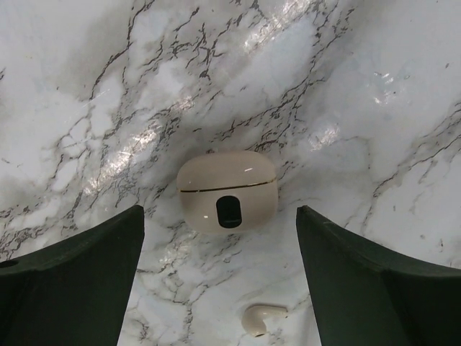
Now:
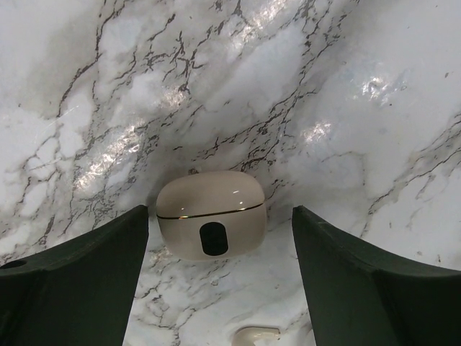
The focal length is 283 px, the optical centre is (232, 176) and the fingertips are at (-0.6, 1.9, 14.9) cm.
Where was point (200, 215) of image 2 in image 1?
[217, 189]
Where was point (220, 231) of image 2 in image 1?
[234, 204]
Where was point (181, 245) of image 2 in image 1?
[199, 217]
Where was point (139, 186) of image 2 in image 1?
[160, 165]
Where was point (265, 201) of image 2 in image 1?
[276, 180]
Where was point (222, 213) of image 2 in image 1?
[237, 187]
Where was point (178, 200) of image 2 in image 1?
[196, 176]
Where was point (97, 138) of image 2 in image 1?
[125, 119]
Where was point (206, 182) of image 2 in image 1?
[222, 160]
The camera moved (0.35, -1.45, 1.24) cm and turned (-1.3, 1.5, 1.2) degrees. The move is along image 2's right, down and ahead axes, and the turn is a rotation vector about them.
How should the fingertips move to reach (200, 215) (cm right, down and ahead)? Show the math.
Match in image 1: (217, 189)
Lens distortion: small
With the camera's turn undone = (217, 189) rotated by (1.3, -1.5, -1.2) degrees = (210, 183)
Parallax in y = 183 − 215 = -32 px
Pixels from centre = 183 − 176 = 7 px
Depth = (focal length × move down − pixels from centre × move ahead) ÷ parallax = (283 × (-1.45) − 7 × 1.24) ÷ (-32) = (-410.35 − 8.68) ÷ (-32) = -419.03 ÷ (-32) = 13.1 cm
Right of the camera = (x − centre x) × depth ÷ focal length = (200 − 232) × 13.1 ÷ 283 = -1.5 cm
Down from the camera = (y − centre y) × depth ÷ focal length = (215 − 176) × 13.1 ÷ 283 = 1.8 cm
From the fingertips = (right, down, depth) − fingertips = (-1.5, 1.8, 13.1) − (-0.6, 1.9, 14.9) = (-0.9, -0.1, -1.8) cm
Between the fingers? maybe
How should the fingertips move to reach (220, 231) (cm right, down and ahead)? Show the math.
Match in image 1: (234, 204)
Lens distortion: small
With the camera's turn undone = (234, 204) rotated by (1.3, -1.5, -1.2) degrees = (227, 198)
Parallax in y = 198 − 231 = -33 px
Pixels from centre = 198 − 176 = 22 px
Depth = (focal length × move down − pixels from centre × move ahead) ÷ parallax = (283 × (-1.45) − 22 × 1.24) ÷ (-33) = (-410.35 − 27.28) ÷ (-33) = -437.63 ÷ (-33) = 13.3 cm
Right of the camera = (x − centre x) × depth ÷ focal length = (220 − 232) × 13.3 ÷ 283 = -0.6 cm
Down from the camera = (y − centre y) × depth ÷ focal length = (231 − 176) × 13.3 ÷ 283 = 2.6 cm
From the fingertips = (right, down, depth) − fingertips = (-0.6, 2.6, 13.3) − (-0.6, 1.9, 14.9) = (0.0, 0.7, -1.6) cm
Between the fingers? yes
